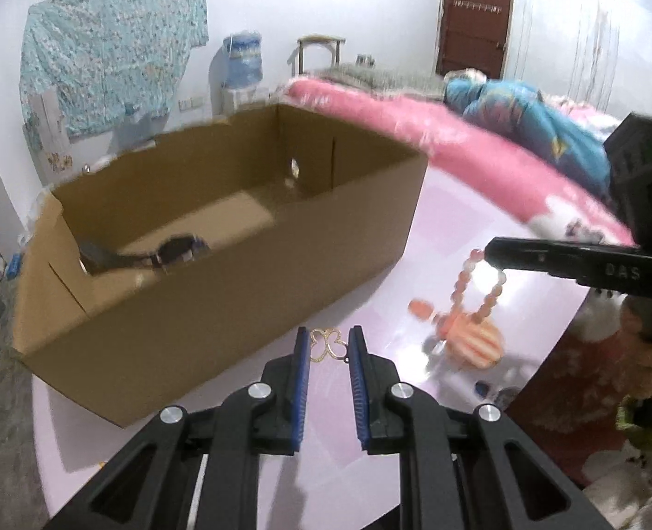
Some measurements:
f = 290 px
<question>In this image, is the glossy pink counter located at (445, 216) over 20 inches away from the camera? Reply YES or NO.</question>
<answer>NO</answer>
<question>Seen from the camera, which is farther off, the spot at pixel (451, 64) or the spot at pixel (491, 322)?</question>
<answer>spot at pixel (451, 64)</answer>
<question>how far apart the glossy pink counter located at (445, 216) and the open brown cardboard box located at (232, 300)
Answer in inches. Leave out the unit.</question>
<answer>10.0</answer>
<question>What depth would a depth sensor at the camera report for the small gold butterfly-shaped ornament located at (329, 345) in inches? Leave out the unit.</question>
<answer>7.9</answer>
